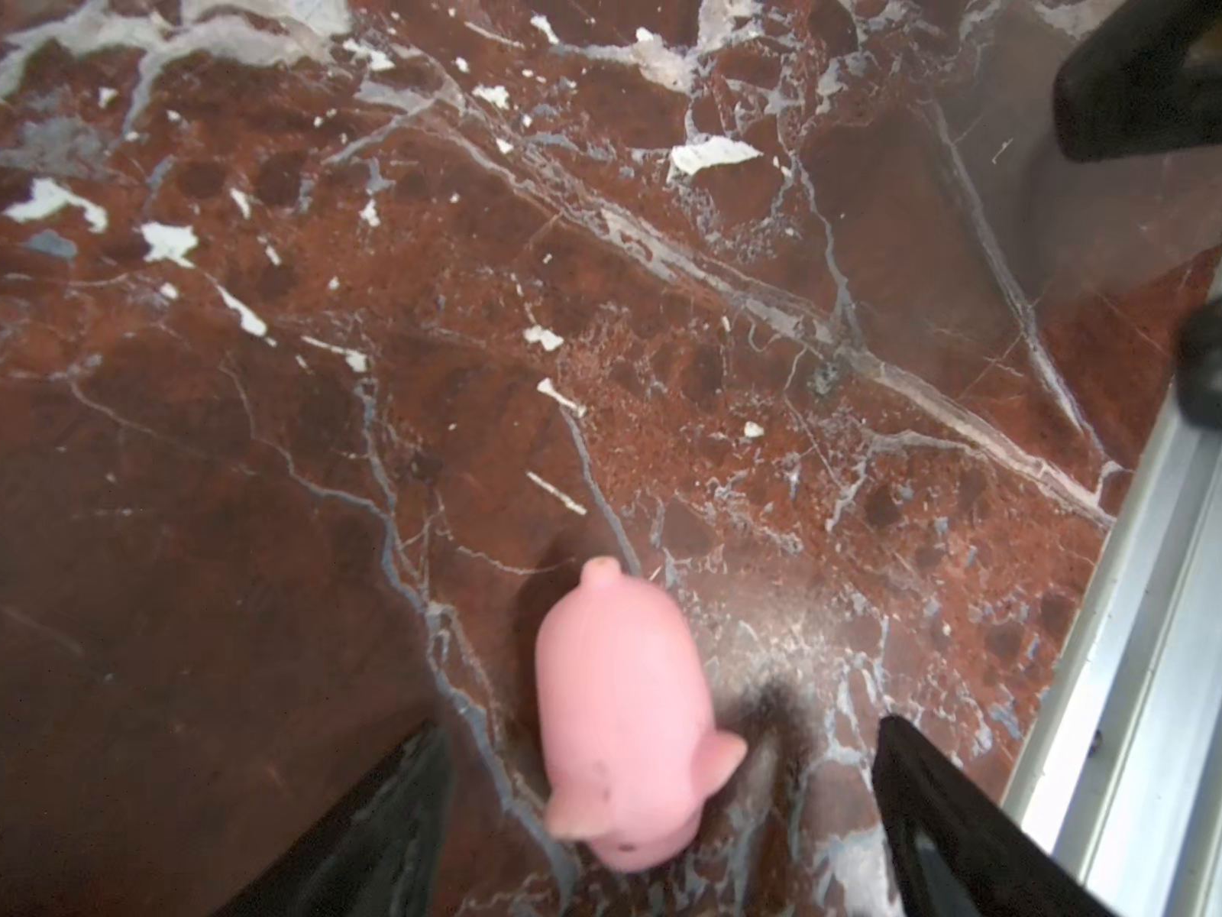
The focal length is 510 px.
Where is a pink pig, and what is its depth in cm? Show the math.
Pixel: (637, 750)
Edges: (536, 667), (723, 785)
Span in the image = √((723 − 536)² + (785 − 667)²) = 221 px
True span ≈ 3.6 cm
Depth = focal length × true span / span in the image = 510 × 3.6 / 221 = 8.3 cm
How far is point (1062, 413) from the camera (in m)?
0.151
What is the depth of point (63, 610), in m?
0.093
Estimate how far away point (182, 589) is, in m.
0.097
